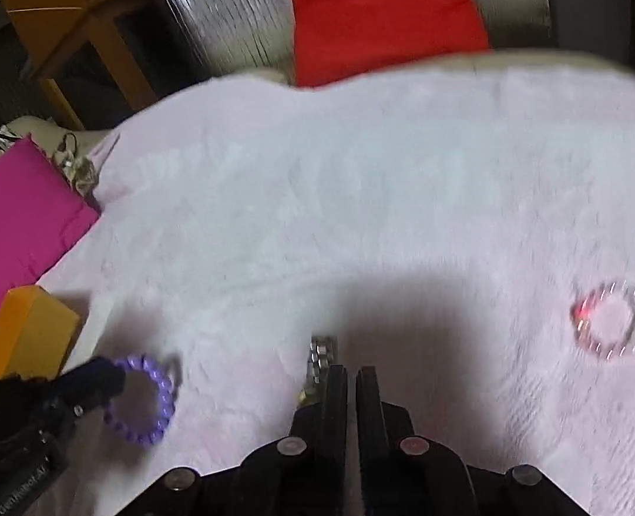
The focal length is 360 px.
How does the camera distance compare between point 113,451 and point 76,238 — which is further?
point 76,238

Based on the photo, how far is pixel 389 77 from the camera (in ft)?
1.529

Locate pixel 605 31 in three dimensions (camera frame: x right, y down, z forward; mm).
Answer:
(686, -582, 539)

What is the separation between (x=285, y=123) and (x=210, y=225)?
206 mm

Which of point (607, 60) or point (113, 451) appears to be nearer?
point (113, 451)

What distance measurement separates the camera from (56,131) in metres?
0.880

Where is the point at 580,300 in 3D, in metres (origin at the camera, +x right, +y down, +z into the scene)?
(0.139, 0.021, 0.154)

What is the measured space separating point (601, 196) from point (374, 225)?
0.546 feet

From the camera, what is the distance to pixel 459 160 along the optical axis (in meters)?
0.267

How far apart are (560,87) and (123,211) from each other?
0.646 meters

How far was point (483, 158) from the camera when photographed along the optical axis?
257mm

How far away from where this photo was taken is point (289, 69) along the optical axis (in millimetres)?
918

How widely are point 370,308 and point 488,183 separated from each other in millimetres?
130

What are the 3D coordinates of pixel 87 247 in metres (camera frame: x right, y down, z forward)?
(-0.369, -0.023, 0.494)

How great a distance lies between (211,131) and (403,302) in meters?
0.461

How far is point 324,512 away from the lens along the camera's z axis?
0.208 ft

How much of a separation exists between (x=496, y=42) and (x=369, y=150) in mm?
685

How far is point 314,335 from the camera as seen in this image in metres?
0.205

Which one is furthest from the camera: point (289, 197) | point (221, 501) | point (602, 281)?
point (289, 197)

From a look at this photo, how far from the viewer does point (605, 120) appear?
235 mm

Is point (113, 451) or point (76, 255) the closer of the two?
point (113, 451)

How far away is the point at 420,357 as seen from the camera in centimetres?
17.2

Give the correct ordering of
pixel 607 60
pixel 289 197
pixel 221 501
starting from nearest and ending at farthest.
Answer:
pixel 221 501, pixel 289 197, pixel 607 60
